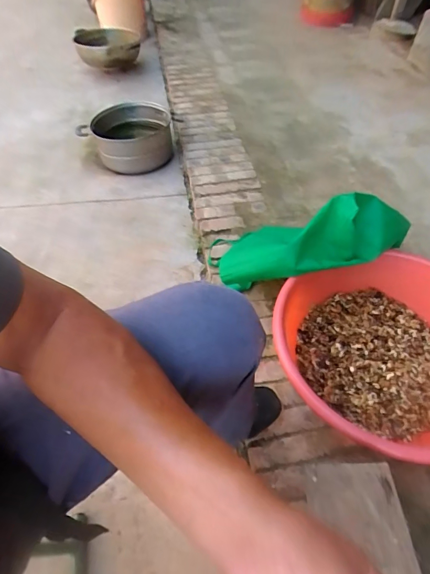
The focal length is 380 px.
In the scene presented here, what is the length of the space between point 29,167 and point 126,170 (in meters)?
0.392

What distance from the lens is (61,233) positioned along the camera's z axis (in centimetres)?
122.1

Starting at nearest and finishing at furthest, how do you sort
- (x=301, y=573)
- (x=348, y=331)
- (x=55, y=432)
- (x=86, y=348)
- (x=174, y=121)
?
(x=301, y=573), (x=86, y=348), (x=55, y=432), (x=348, y=331), (x=174, y=121)

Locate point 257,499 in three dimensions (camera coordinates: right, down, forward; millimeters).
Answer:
(30, 150, 265)

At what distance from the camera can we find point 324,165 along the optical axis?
1364 millimetres

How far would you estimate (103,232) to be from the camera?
123.9 centimetres

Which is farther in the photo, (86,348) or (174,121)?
(174,121)

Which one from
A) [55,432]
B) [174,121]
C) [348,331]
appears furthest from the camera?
[174,121]

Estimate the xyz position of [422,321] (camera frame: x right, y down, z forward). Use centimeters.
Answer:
(48.8, 8.1, 88.3)

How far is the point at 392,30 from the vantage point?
217.9cm

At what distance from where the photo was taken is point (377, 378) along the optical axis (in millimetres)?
787

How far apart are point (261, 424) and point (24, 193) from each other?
47.10 inches

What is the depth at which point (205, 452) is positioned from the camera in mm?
285

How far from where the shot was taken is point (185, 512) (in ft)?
0.897

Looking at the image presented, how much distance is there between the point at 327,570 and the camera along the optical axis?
0.800 feet

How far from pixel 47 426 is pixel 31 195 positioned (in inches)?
47.58

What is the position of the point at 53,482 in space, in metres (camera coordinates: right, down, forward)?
(-0.166, 0.202, 0.386)

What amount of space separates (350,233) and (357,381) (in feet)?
1.008

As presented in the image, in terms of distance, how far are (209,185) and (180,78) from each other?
0.791 meters

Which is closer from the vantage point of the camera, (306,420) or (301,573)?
(301,573)

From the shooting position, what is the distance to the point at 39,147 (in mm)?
1465

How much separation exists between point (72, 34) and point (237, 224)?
140.6 centimetres

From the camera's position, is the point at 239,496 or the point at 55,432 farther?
the point at 55,432
